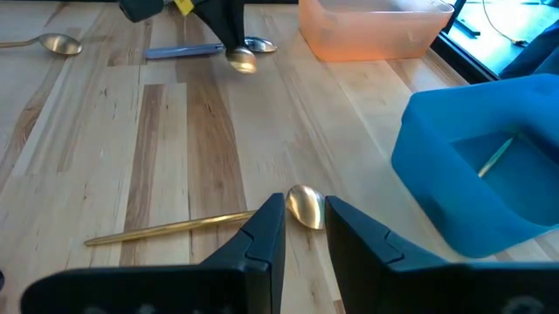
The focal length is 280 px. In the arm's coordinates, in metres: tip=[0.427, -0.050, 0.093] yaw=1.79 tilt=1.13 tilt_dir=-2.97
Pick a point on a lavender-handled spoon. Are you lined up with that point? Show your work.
Lavender-handled spoon: pixel (189, 51)
Spot straight below the gripper: (286, 294)
Offset right in the image ≈ -0.124 m
Offset up in the image ≈ 0.277 m
Image right, in the arm's axes = (cos(yaw), sin(yaw)) = (cos(1.79), sin(1.79)) = (-0.217, 0.976)
Image up, in the arm's axes = (-sin(yaw), cos(yaw)) = (-0.976, -0.217)
Move = offset right × image right + offset up × image up = -0.124 × (-0.217, 0.976) + 0.277 × (-0.976, -0.217) = (-0.243, -0.181) m
Target = tip + move = (0.427, -0.050) + (-0.243, -0.181) = (0.184, -0.231) m
Length of the move = √((-0.243)² + (-0.181)²) = 0.303 m
Lined up (within 0.02 m)? 0.303 ≥ 0.02, so no
